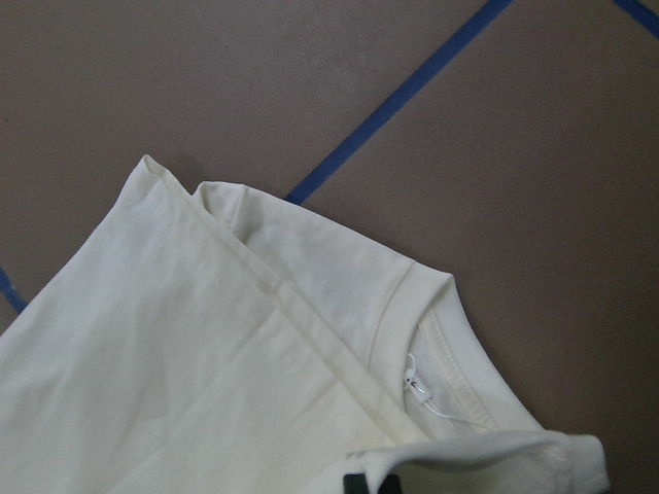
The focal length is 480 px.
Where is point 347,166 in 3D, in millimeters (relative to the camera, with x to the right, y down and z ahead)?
(10, -47, 283)

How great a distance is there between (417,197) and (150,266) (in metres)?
0.169

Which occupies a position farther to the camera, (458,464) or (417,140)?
(417,140)

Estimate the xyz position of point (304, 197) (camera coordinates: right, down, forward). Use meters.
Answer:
(-0.016, -0.029, 0.286)

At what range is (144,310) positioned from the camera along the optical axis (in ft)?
0.967

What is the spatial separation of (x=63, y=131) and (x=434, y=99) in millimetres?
245

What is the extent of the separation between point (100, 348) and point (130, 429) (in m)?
0.054

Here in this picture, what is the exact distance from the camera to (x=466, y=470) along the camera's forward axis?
18.7 cm

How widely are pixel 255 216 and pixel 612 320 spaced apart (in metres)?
0.204

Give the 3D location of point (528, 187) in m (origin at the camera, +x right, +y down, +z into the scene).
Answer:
(0.110, -0.032, 0.264)

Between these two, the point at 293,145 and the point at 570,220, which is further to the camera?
the point at 293,145

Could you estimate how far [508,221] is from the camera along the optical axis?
0.264 m

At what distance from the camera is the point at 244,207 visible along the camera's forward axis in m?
0.284

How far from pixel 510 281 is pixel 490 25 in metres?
0.148

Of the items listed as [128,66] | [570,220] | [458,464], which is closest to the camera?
[458,464]

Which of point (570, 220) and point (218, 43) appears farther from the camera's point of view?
point (218, 43)

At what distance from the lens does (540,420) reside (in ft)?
0.829

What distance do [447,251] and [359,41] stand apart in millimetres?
138

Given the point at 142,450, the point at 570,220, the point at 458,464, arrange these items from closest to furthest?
the point at 458,464
the point at 570,220
the point at 142,450

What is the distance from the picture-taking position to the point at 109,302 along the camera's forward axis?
0.301 meters

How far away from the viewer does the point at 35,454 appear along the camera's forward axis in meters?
0.303

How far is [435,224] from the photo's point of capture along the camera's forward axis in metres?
0.271

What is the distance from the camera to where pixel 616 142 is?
25.8 centimetres
